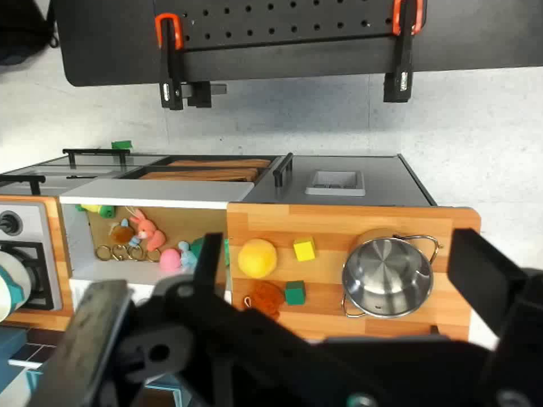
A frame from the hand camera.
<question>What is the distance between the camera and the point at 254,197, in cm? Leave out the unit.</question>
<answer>73.3</answer>
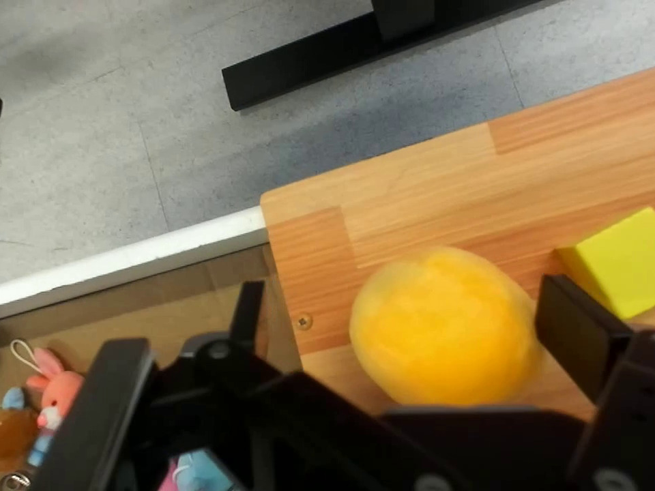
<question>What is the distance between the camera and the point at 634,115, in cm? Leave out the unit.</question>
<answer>19.7</answer>
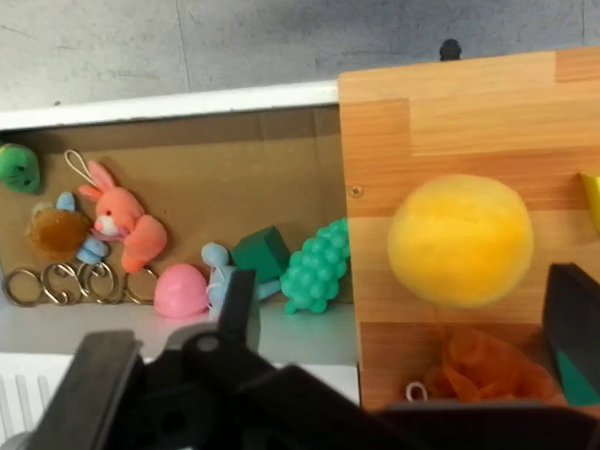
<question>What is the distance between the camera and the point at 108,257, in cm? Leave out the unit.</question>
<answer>45.5</answer>
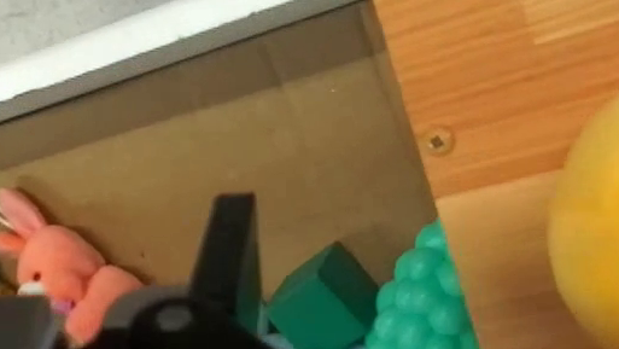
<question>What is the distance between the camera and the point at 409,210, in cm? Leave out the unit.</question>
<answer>34.0</answer>
